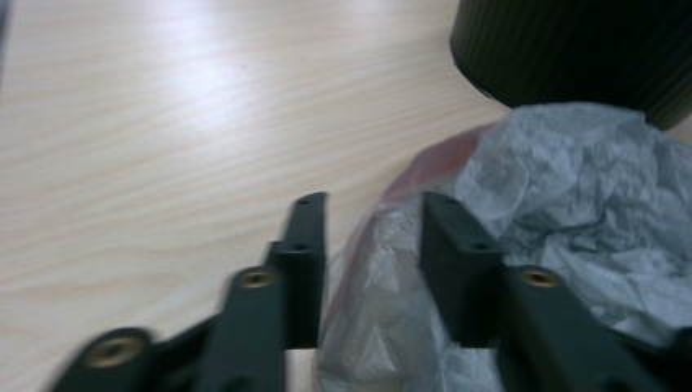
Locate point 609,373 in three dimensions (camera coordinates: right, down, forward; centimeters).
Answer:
(3.5, 2.4, 4.7)

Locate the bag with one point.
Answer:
[572, 203]

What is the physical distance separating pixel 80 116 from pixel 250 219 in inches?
5.15

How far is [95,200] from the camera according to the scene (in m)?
0.18

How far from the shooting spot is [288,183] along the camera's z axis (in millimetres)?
197

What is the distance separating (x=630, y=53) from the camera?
205 millimetres

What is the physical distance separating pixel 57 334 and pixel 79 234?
4.7cm

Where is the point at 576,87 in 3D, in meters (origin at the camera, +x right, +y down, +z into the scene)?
(0.151, -0.071, 0.229)

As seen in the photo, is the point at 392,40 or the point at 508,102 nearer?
the point at 508,102

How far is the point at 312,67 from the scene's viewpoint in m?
0.27

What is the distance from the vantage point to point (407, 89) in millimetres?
262

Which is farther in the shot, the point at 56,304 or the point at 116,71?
the point at 116,71

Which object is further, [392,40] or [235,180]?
[392,40]

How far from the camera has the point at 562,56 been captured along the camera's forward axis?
0.732ft

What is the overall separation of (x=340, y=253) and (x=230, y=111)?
123mm

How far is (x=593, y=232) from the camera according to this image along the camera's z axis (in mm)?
180

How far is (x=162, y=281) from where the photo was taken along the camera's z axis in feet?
0.51

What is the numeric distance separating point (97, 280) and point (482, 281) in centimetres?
15.9
